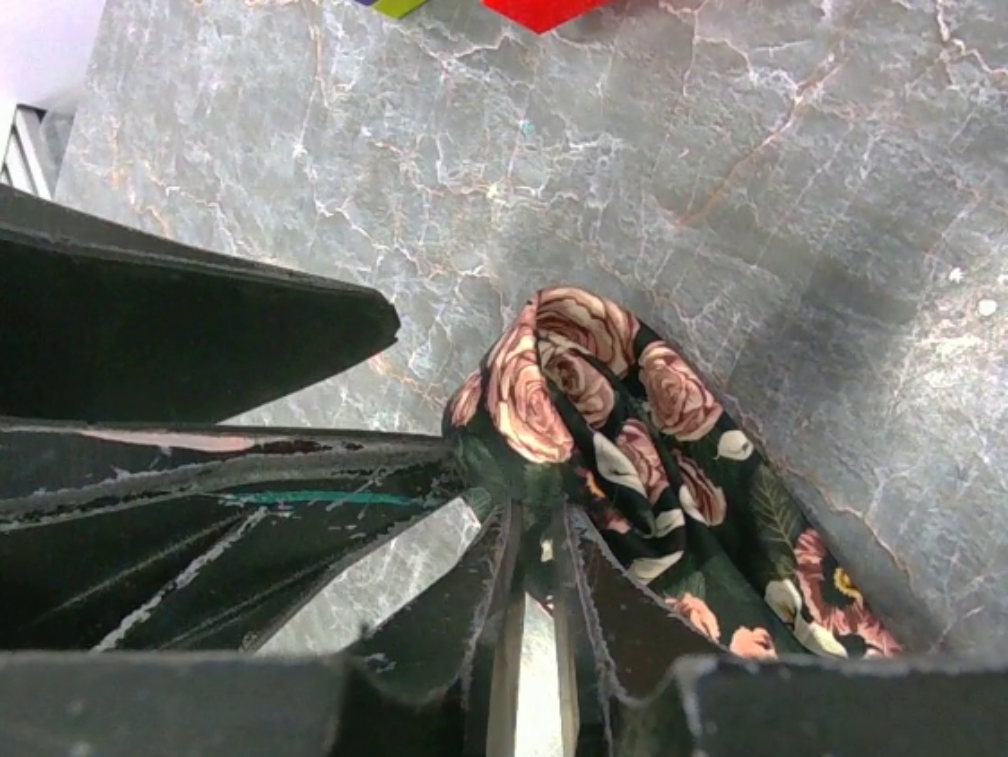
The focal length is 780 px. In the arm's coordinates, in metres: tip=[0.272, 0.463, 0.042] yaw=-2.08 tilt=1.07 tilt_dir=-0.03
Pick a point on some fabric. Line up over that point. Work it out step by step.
Fabric: at (589, 420)
Where the gripper would land: (536, 520)
Error right in the picture: about 0.008 m
Error up in the picture: about 0.019 m
Picture right, in the arm's axes = (cos(yaw), sin(yaw)) = (cos(-2.08), sin(-2.08)) = (-0.487, -0.873)
Picture up, in the arm's axes = (-sin(yaw), cos(yaw)) = (0.873, -0.487)
Move = error right * picture right + error up * picture up = 0.008 * (-0.487, -0.873) + 0.019 * (0.873, -0.487) = (0.013, -0.016) m
Goal = tip + move = (0.272, 0.463) + (0.013, -0.016) = (0.285, 0.447) m
Distance to move = sqrt(0.013^2 + (-0.016)^2) = 0.021 m
Lined up before the move (within 0.02 m)? 0.021 >= 0.02, so no
